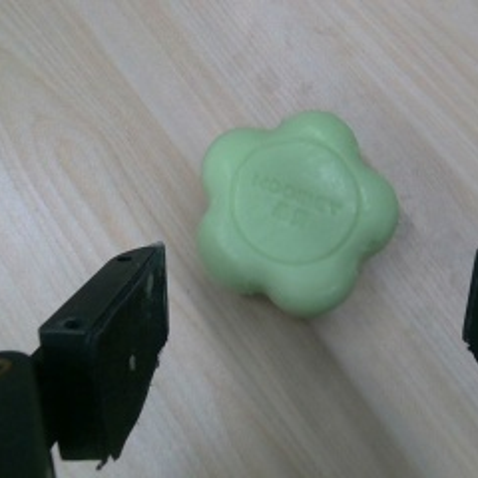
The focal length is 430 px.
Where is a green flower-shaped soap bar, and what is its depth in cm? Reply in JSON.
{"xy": [301, 214], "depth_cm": 12.8}
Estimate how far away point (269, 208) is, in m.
0.13
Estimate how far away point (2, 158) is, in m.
0.16
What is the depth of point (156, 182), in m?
0.17
